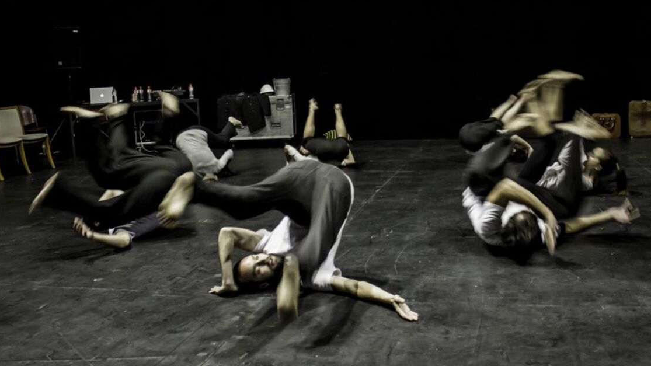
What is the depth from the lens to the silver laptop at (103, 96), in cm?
907.0
